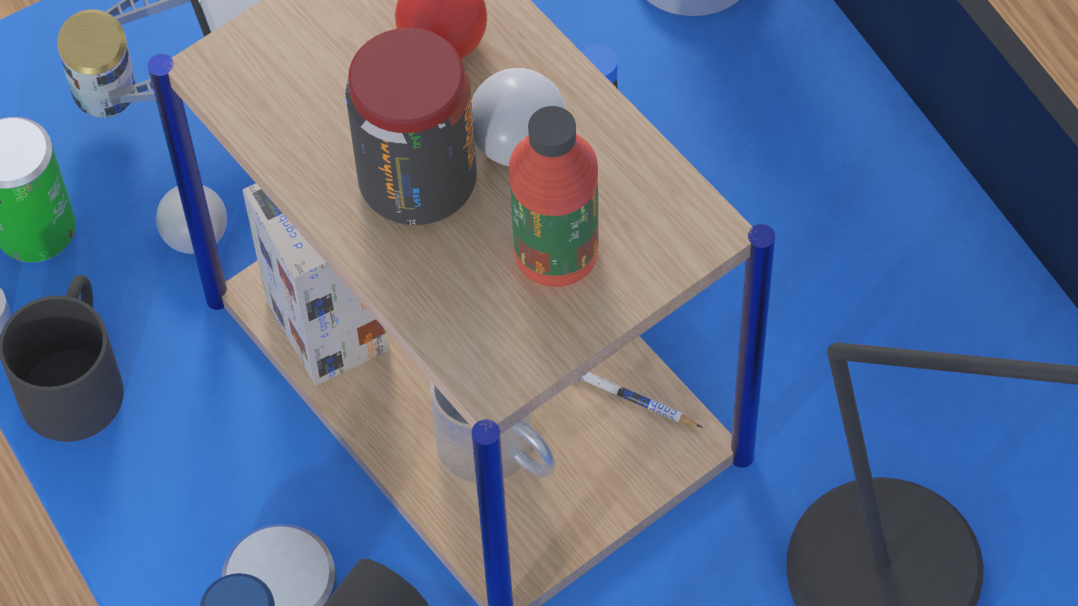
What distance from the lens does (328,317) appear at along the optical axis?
214.7 centimetres

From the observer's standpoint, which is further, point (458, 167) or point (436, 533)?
point (436, 533)

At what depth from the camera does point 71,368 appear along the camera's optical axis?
7.384 feet

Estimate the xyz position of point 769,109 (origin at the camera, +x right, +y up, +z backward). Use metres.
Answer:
(0.191, 0.160, -2.361)

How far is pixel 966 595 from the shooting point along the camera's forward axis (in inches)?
83.55

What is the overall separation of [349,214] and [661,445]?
38.2 cm

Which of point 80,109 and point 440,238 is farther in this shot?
point 80,109

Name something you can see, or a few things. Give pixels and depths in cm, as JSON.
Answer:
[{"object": "jar", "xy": [411, 126], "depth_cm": 181.8}, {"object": "can", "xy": [95, 61], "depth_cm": 220.8}]

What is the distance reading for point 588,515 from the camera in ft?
7.093

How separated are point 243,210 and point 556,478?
36.0 cm

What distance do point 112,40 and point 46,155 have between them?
0.336 feet

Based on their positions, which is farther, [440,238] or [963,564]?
[963,564]

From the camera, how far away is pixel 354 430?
7.226ft

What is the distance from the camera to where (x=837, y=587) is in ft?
6.982

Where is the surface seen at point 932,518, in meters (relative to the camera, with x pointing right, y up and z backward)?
(0.298, -0.163, -2.154)

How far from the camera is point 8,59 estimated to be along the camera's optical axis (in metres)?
2.404

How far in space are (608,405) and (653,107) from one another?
0.291 meters

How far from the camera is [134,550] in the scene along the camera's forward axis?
2.176 m
